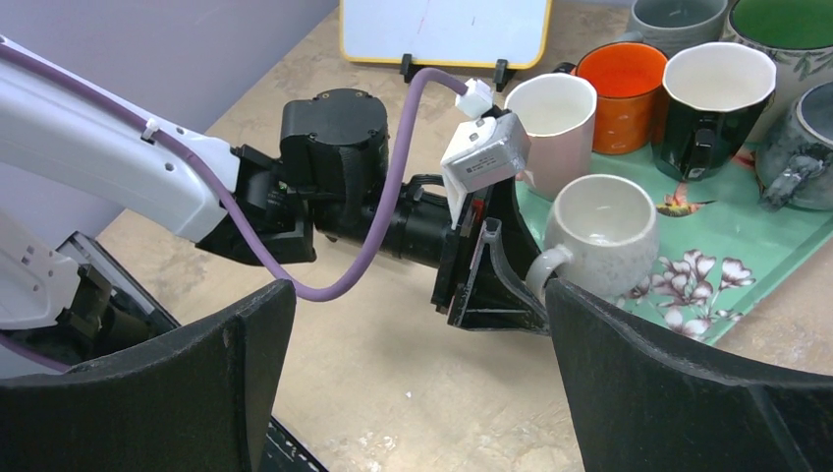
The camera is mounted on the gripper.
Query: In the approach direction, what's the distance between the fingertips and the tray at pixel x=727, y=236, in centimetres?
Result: Roughly 17.1cm
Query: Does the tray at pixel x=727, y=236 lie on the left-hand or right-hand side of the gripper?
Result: Right
